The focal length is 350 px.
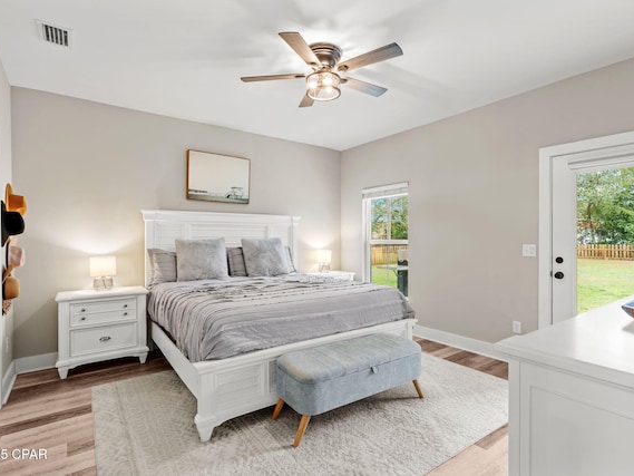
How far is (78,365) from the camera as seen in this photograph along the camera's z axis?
3.11 metres

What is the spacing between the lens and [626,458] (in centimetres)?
81

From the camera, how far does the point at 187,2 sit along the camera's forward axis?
206 cm

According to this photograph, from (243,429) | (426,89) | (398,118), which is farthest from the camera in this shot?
(398,118)

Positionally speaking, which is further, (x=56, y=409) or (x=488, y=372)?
(x=488, y=372)

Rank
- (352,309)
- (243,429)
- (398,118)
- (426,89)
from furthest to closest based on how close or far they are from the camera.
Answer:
(398,118) > (426,89) > (352,309) > (243,429)

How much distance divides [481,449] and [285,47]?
287 cm

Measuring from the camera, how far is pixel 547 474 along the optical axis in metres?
0.94

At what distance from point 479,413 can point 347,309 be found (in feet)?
3.76

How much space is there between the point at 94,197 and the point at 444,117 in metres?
3.81

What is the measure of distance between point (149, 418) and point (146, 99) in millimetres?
2866

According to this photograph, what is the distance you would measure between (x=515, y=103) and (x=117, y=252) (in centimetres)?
423

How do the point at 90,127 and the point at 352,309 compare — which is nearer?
the point at 352,309

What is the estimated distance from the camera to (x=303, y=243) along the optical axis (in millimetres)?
5059

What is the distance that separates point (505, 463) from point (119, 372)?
3.05 m

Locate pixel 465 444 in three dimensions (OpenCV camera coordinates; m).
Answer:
(0.87, 1.21, 2.05)

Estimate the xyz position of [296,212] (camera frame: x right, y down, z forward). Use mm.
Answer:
(-283, -365, 5002)

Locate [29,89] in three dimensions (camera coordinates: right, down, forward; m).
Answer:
(-2.63, -1.36, 3.25)

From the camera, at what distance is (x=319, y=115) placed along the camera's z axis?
3.92 meters

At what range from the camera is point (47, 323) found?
3337 millimetres

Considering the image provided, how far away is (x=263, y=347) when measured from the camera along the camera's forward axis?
2.26m

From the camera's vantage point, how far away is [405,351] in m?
2.44

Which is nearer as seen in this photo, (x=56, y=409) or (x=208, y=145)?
(x=56, y=409)
